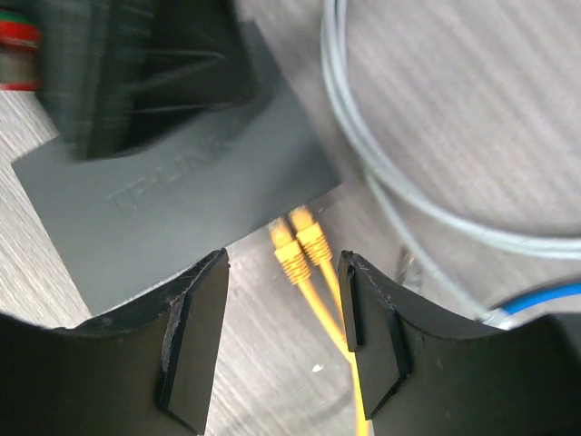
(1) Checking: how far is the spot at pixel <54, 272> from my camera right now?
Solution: 22 cm
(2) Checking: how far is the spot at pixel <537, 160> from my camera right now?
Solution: 20 cm
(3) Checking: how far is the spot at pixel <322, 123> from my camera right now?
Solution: 21 cm
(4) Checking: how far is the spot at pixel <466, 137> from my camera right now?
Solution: 20 cm
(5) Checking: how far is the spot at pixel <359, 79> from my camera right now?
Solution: 21 cm
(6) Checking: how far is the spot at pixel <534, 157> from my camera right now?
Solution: 20 cm
